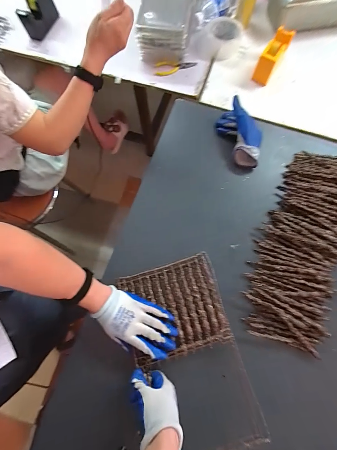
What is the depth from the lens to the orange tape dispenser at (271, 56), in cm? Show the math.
Edges: (287, 30), (255, 82)
Real size across the line of sight ≈ 18.3 cm
Size in pixels = √((287 − 255)² + (82 − 30)²) = 61 px
Focal length ≈ 220 px
Distance from the camera = focal length × real size / size in pixels = 220 × 18.3 / 61 = 66.0 cm
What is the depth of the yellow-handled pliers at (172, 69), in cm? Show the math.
Edges: (153, 66), (195, 66)
Real size across the line of sight ≈ 13.3 cm
Size in pixels = 195 − 153 = 42 px
Distance from the camera = focal length × real size / size in pixels = 220 × 13.3 / 42 = 69.7 cm
